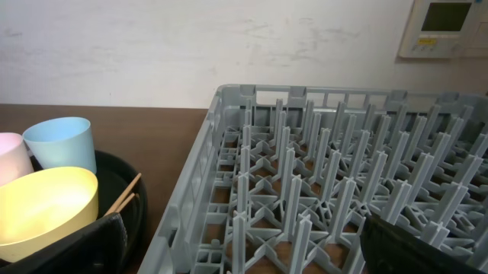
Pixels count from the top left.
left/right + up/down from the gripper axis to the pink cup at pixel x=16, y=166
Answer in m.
0.277 metres left, 0.087 metres down
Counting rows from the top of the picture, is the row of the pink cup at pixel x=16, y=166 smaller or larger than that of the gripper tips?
smaller
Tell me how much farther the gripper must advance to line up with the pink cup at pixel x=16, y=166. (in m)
0.184 metres
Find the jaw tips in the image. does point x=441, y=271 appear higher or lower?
lower
